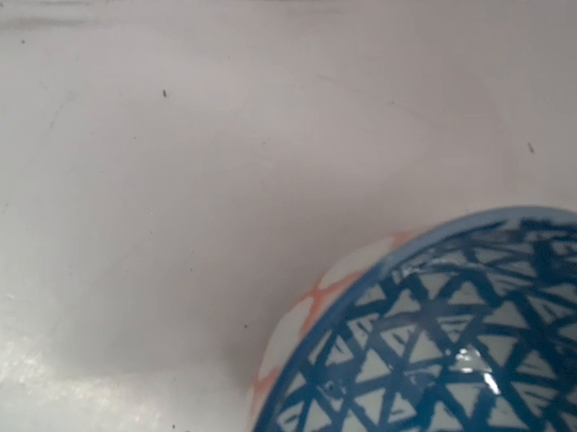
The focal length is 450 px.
The range from the camera to the surface at [197, 72] is 12.0cm.
The picture puts the surface at [334, 116] at a depth of 13.6cm.
Relative to the camera, the surface at [209, 185] sits at a depth of 12.6cm.
Relative to the camera, the surface at [198, 423] sits at a depth of 13.9cm.
Between the surface at [411, 123] and the surface at [148, 39], the greater distance from the camera belongs to the surface at [411, 123].
By my estimate, the surface at [128, 348] is 12.7cm from the camera.
The surface at [197, 72] and the surface at [128, 348] are 7.7cm apart.
